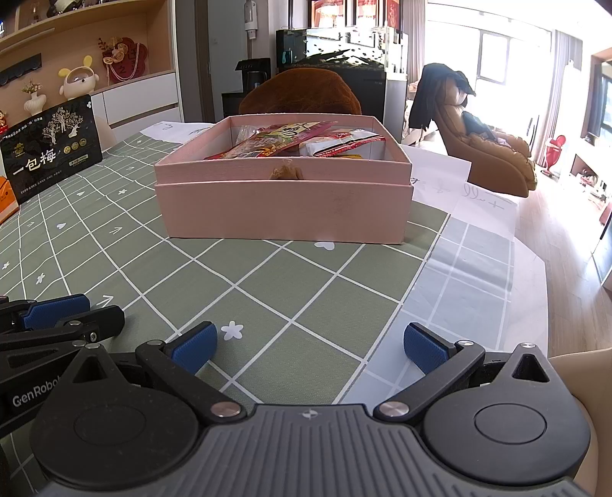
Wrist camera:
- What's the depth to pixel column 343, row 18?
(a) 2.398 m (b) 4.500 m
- a
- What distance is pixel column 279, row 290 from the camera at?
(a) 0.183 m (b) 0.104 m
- a
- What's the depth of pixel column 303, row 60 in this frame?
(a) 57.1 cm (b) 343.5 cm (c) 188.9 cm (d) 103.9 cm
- c
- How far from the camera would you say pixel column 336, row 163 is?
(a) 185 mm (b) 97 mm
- a
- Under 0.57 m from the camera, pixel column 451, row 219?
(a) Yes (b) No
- a
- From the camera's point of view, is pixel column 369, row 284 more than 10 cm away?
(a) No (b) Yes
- b
